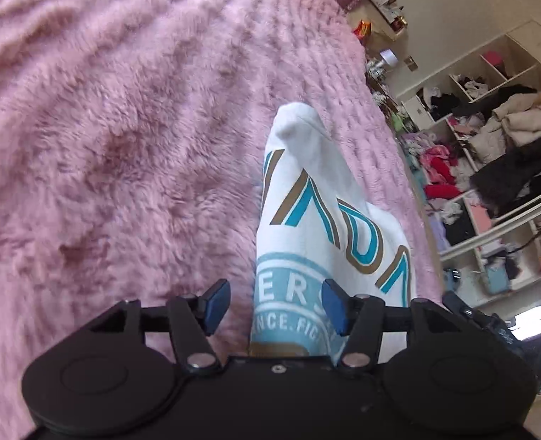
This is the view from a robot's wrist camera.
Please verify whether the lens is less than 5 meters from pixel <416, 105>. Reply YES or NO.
YES
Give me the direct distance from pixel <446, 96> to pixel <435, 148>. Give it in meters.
roughly 0.78 meters
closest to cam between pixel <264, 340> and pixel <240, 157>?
pixel <264, 340>
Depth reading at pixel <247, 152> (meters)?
roughly 0.23 meters
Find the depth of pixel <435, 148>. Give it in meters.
roughly 2.01 meters
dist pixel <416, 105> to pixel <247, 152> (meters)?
roughly 2.79 meters
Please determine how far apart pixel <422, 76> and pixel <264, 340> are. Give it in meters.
roughly 3.04 meters
